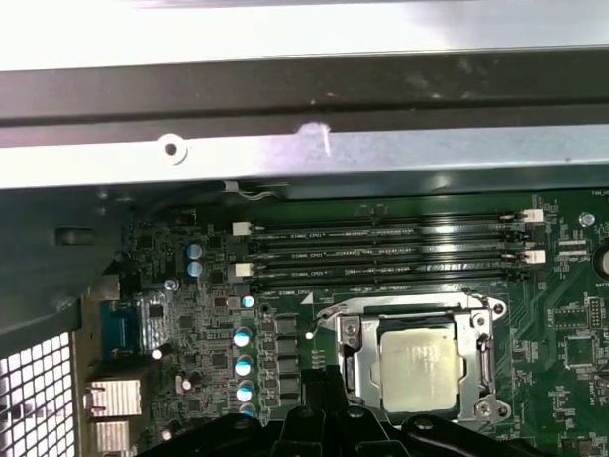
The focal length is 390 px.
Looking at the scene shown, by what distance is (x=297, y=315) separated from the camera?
211mm

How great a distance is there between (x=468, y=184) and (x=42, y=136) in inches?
7.18

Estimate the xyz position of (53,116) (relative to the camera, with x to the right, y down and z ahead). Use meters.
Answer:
(-0.040, -0.018, 0.062)

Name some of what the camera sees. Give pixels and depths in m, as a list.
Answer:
- thin metal lever (314,329): 0.211 m

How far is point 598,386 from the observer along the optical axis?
21.5cm

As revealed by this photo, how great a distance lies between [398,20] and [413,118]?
15mm

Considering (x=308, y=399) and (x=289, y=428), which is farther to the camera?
(x=308, y=399)

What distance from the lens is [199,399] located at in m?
0.208

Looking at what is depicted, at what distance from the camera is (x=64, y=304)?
14.0 cm

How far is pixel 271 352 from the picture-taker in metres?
0.209

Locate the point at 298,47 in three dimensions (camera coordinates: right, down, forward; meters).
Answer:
(-0.001, -0.028, 0.062)

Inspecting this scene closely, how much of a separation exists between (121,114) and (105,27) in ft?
0.044

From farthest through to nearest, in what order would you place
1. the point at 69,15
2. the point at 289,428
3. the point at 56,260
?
the point at 56,260, the point at 289,428, the point at 69,15

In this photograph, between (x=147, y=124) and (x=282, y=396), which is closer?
(x=147, y=124)

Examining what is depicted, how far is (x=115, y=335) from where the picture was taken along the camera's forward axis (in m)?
0.199

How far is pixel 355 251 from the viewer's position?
211 millimetres

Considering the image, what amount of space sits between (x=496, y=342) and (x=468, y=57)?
0.193 meters

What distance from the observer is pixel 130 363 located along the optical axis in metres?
0.196
